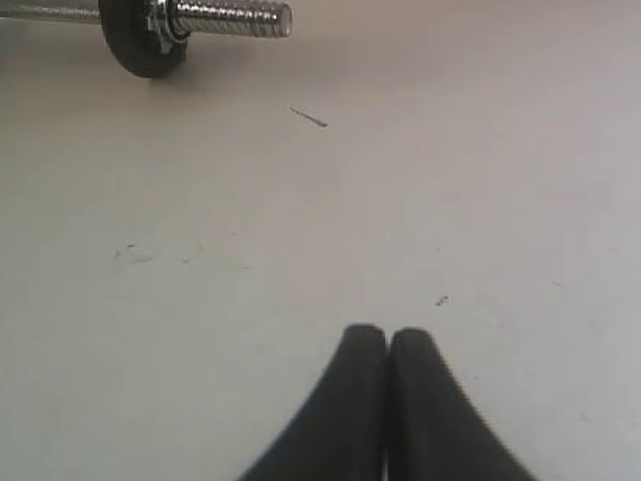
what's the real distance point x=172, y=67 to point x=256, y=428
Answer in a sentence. The actual distance between point x=172, y=67 and point x=256, y=428 is close to 31.8 centimetres.
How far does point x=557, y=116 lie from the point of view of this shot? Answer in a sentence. The distance from the camera to point x=557, y=116 is 46.7 centimetres.
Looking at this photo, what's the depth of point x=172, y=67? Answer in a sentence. Point x=172, y=67 sits 55.7 centimetres from the camera.
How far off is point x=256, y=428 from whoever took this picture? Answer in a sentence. From where the picture was taken, point x=256, y=428 is about 32.2 centimetres away.
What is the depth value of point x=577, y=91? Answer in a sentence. Measured from the camera, point x=577, y=91 is 48.6 centimetres away.
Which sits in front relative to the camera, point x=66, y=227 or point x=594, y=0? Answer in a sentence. Between point x=66, y=227 and point x=594, y=0, the one that comes first in depth is point x=66, y=227.
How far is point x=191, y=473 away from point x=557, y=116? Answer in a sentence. A straight line from point x=191, y=473 to point x=557, y=116 would be 30.1 centimetres long.
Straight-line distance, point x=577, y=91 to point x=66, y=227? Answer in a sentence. The 3D distance between point x=577, y=91 and point x=66, y=227 comes to 32.4 centimetres.
